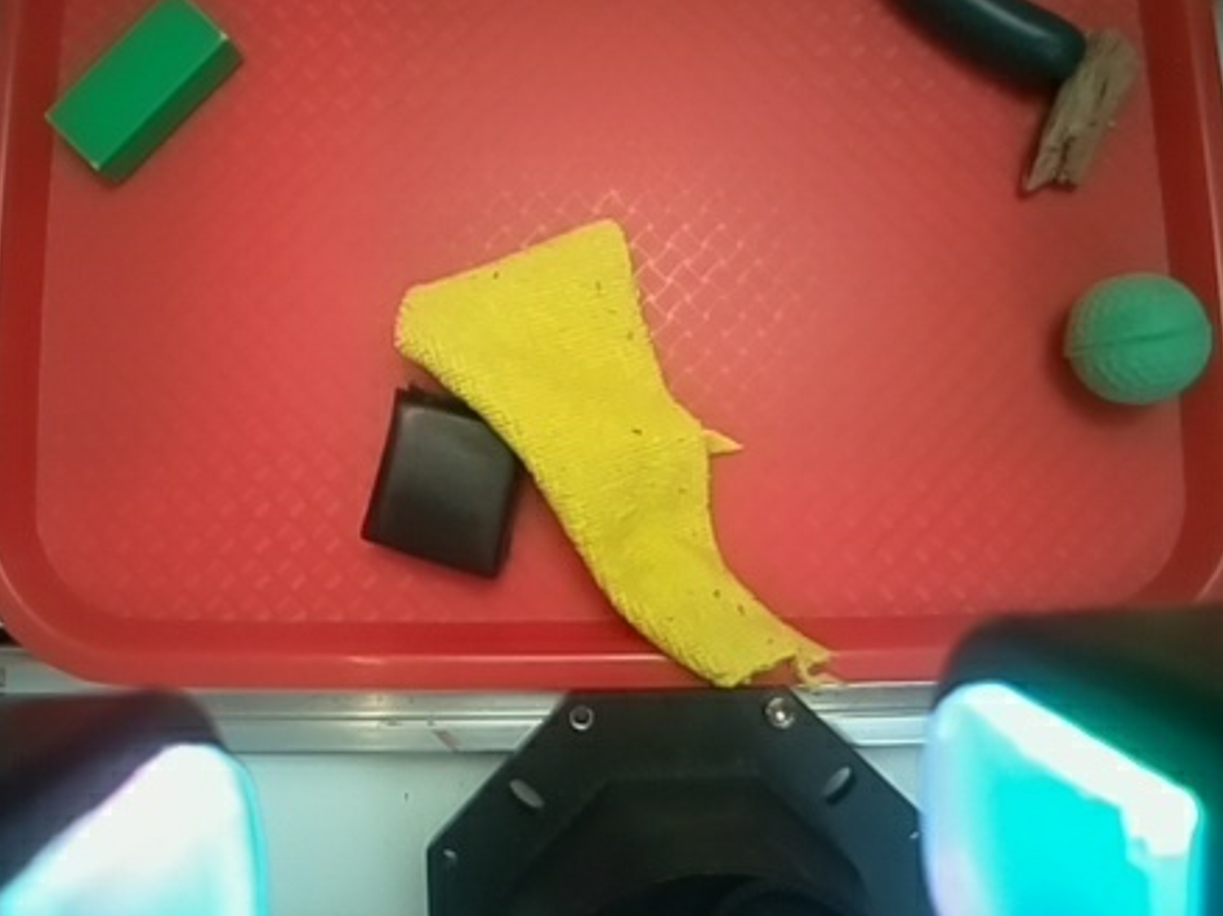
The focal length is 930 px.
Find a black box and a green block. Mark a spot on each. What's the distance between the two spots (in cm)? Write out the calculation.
Black box: at (445, 481), depth ≈ 27.3 cm
Green block: at (143, 82), depth ≈ 29.5 cm
Offset across the image ≈ 16.6 cm
Depth offset = 29.5 − 27.3 = 2.2 cm
Total distance = √(offset across the image² + depth offset²) = √(16.6² + 2.2²) = 16.7 cm
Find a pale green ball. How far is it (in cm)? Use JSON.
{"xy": [1140, 339], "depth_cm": 28.5}
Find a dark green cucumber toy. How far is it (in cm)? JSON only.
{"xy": [981, 6], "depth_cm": 30.3}
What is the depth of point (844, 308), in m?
0.306
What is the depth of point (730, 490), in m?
0.300
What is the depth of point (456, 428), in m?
0.275
